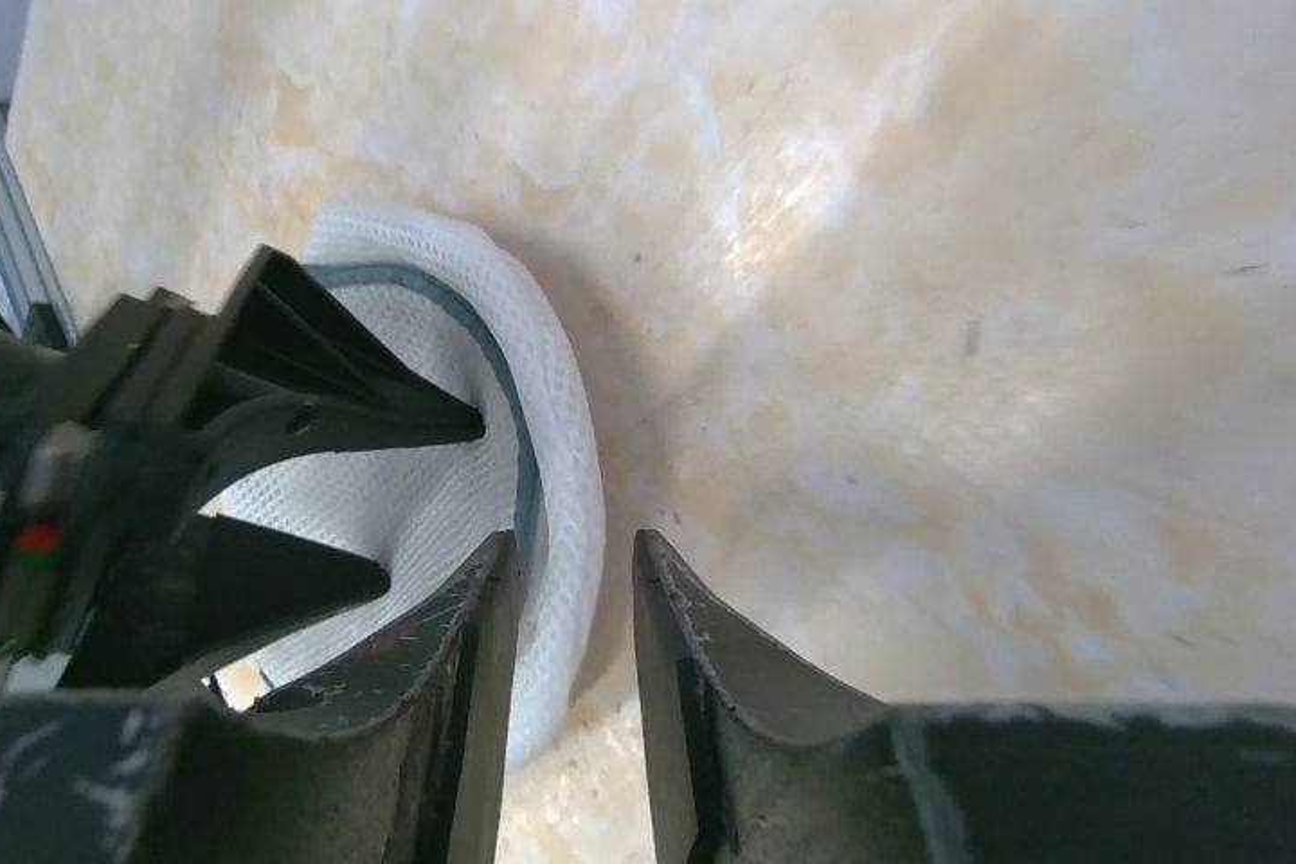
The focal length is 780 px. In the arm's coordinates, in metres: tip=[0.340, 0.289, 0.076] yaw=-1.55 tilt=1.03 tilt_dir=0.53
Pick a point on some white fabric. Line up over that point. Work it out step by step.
White fabric: at (402, 504)
Where the gripper would land: (732, 515)
Gap right in the image ≈ -0.118 m
Gap up in the image ≈ -0.006 m
Image right, in the arm's axes = (cos(yaw), sin(yaw)) = (cos(-1.55), sin(-1.55)) = (0.021, -1.000)
Image up, in the arm's axes = (-sin(yaw), cos(yaw)) = (1.000, 0.021)
Move = gap right × image right + gap up × image up = -0.118 × (0.021, -1.000) + (-0.006) × (1.000, 0.021) = (-0.008, 0.118) m
Goal = tip + move = (0.340, 0.289) + (-0.008, 0.118) = (0.332, 0.407) m
Length of the move = √((-0.008)² + 0.118²) = 0.118 m
Lined up before the move (within 0.02 m)? 0.118 ≥ 0.02, so no
